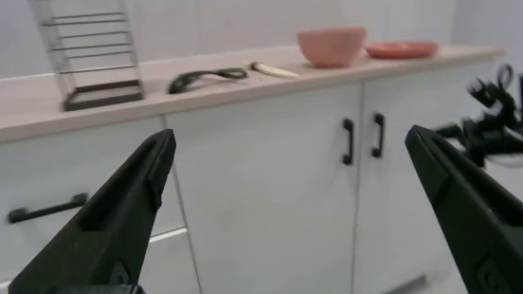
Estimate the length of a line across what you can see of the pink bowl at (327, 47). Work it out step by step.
True size ≈ 12.8 cm
Edges: (300, 47), (361, 47)
Size in pixels = 361 - 300 = 61 px
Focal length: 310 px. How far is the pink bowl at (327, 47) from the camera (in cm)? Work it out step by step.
Depth = focal length × true size / size in pixels = 310 × 12.8 / 61 = 65.0 cm
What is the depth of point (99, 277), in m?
0.07
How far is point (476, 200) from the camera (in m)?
0.09
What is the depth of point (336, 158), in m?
0.69
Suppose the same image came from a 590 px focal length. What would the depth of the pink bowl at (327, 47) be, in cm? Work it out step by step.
Depth = focal length × true size / size in pixels = 590 × 12.8 / 61 = 123.8 cm
